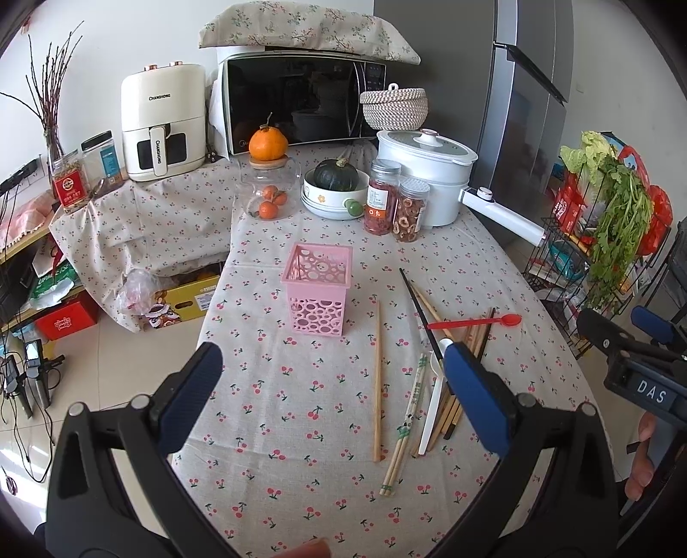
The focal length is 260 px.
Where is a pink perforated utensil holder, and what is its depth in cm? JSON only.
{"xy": [325, 304], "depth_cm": 30.9}
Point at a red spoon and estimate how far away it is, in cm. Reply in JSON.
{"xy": [509, 320], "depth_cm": 36.1}
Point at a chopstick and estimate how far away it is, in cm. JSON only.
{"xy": [378, 347], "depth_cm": 33.2}
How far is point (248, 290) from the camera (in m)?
0.401
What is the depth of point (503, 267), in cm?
47.4
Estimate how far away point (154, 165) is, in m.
0.459
